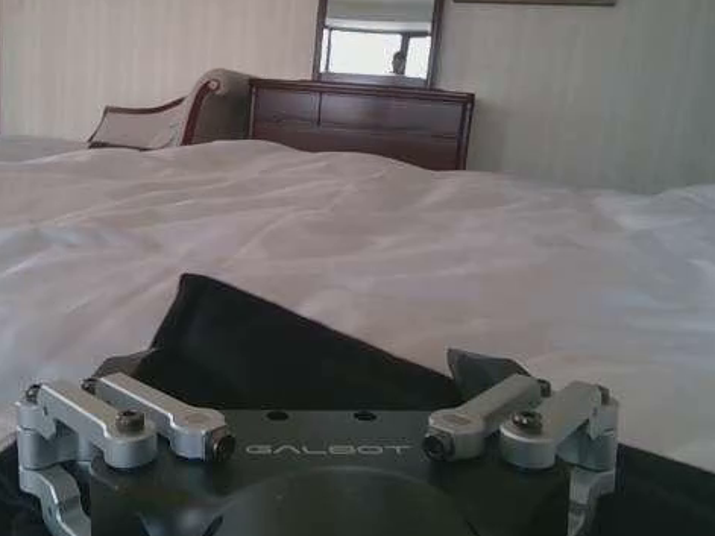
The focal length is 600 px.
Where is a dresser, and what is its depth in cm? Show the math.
Position in the image: (415, 126)
Endpoints: (251, 110), (470, 133)
Size in pixels = sqrt((470 - 251)**2 + (133 - 110)**2) = 220 px
Actual size ~ 113.2 cm
Distance = focal length * actual size / size in pixels = 600 * 113.2 / 220 = 308.7 cm
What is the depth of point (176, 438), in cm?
12.3
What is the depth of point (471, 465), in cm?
12.1
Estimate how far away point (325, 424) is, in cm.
13.7
